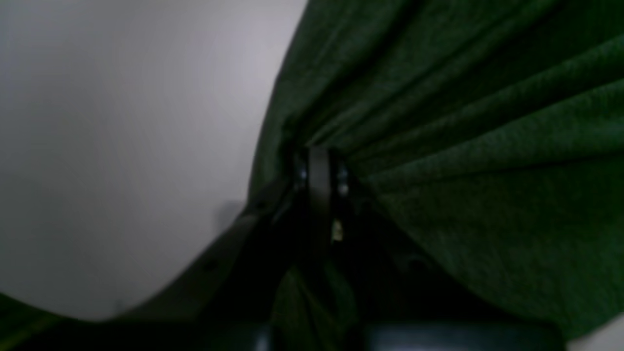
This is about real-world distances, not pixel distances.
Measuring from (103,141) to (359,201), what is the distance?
0.14m

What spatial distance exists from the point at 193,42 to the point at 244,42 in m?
0.03

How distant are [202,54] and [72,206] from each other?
0.12 metres

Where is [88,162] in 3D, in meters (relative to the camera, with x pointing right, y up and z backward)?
(-0.126, 0.009, -0.144)

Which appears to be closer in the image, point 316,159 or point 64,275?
point 316,159

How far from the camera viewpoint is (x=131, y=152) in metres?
0.14

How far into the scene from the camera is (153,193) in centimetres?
13.7

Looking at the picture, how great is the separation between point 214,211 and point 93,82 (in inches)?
3.71

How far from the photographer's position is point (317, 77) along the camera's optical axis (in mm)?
120

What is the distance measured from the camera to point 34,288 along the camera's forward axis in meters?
0.16

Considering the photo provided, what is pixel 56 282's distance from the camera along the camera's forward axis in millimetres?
155

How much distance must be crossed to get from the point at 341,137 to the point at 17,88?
18.7 centimetres

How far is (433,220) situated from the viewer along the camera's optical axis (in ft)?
0.43

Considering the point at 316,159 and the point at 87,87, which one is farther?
the point at 87,87

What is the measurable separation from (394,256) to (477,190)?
9.0cm

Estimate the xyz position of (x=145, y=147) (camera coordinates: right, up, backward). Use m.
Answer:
(-0.088, 0.016, -0.135)

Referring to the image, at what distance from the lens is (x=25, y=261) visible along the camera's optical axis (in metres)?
0.16

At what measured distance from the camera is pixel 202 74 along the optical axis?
4.89 inches

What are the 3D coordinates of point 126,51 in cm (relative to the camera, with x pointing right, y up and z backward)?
(-9.5, 6.3, -13.1)

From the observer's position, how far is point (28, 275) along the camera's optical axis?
158 millimetres
